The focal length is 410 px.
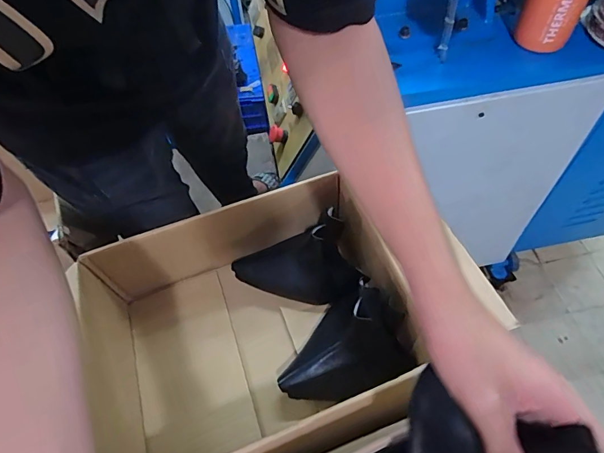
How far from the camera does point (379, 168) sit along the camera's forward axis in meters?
0.334

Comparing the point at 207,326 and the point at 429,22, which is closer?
the point at 207,326

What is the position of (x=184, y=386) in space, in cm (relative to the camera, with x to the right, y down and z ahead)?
(-17.1, 23.4, 62.8)

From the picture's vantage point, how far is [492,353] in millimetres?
284

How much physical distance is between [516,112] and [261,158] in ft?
3.209

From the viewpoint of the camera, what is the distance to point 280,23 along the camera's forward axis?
341mm

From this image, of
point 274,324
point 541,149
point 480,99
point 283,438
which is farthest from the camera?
point 541,149

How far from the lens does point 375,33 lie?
335 mm

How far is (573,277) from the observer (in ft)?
4.993

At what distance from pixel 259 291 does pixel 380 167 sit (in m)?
0.426

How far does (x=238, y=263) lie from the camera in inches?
27.34

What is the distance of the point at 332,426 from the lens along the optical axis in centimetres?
46.6

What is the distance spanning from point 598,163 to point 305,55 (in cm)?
114.2

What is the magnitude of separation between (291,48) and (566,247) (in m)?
1.653

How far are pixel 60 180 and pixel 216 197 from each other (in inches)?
30.04

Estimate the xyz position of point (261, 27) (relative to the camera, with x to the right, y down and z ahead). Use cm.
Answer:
(-10.5, -54.1, 107.6)

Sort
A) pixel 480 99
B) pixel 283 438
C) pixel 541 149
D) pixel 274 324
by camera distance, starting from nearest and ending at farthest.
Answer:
1. pixel 283 438
2. pixel 274 324
3. pixel 480 99
4. pixel 541 149

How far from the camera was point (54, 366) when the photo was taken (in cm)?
29.7

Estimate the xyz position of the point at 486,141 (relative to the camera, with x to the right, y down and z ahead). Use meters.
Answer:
(0.471, -0.217, 0.990)

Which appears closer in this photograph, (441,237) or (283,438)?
(441,237)

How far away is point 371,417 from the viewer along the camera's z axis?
453 millimetres

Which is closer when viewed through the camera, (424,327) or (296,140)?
(424,327)

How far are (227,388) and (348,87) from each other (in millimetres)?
480
